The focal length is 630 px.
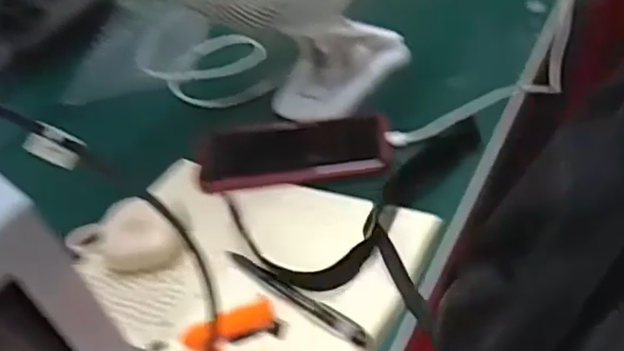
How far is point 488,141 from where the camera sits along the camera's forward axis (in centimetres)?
52.3

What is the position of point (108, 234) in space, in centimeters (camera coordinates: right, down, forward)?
(-15.0, 4.6, 49.6)

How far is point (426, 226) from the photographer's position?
1.537ft

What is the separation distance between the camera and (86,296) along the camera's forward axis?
368 millimetres

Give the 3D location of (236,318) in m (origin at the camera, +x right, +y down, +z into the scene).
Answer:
(-0.049, 0.097, 0.426)

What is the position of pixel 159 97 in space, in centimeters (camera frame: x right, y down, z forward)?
(-15.1, -7.8, 67.6)

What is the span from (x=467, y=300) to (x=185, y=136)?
389 mm

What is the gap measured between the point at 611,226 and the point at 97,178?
1.527 feet

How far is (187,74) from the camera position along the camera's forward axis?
2.261ft

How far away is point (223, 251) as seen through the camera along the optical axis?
489mm

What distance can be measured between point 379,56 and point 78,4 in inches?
15.99

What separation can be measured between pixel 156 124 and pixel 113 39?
0.17m

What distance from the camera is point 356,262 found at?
1.454 ft

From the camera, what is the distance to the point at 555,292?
27.9 cm

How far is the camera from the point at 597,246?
26.7cm

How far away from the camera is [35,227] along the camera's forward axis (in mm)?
333
